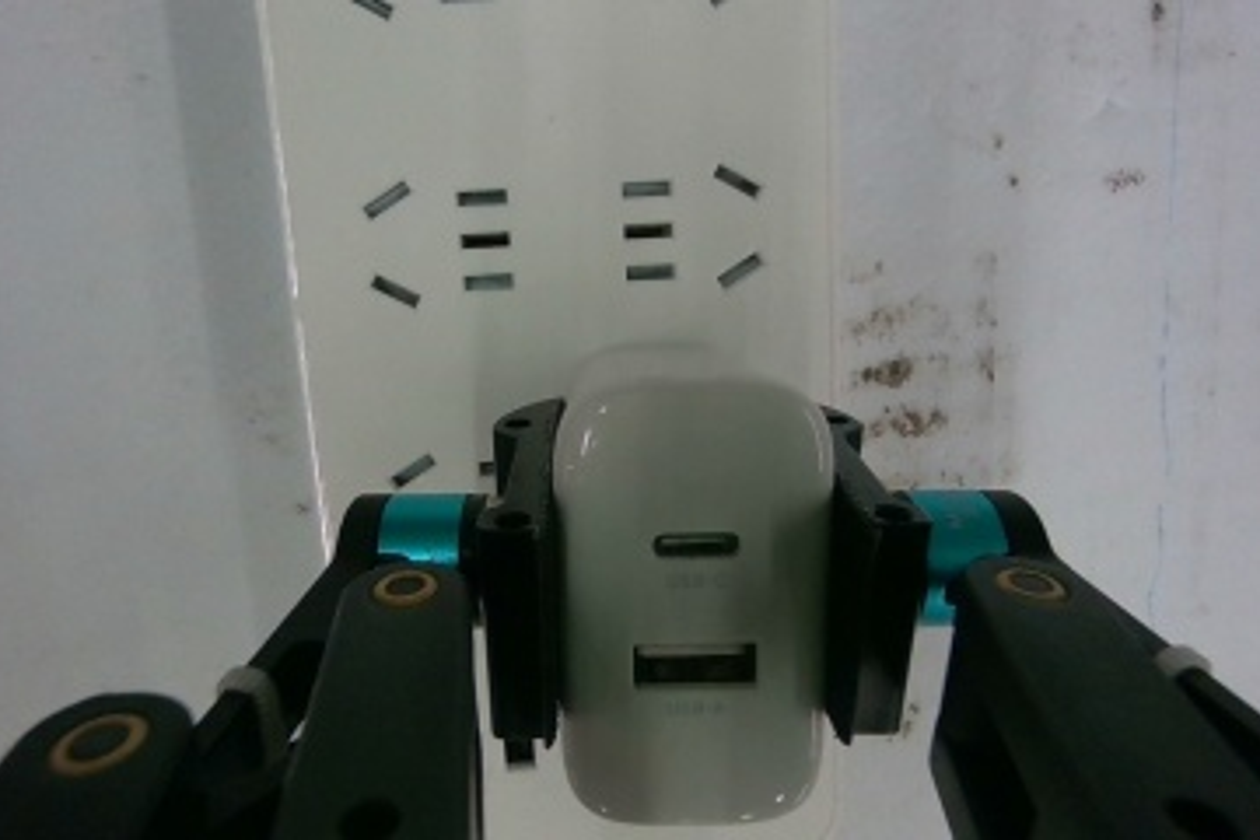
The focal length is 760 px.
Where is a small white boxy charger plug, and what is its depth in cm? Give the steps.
Position in the image: (691, 446)
Edges: (565, 588), (820, 588)
Span in pixels = 820 − 565 = 255 px
True span ≈ 2.8 cm
Distance = focal length × true span ÷ span in pixels = 760 × 2.8 ÷ 255 = 8.3 cm
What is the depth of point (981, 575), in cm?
7.1
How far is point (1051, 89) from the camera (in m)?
0.148
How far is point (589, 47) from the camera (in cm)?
11.4
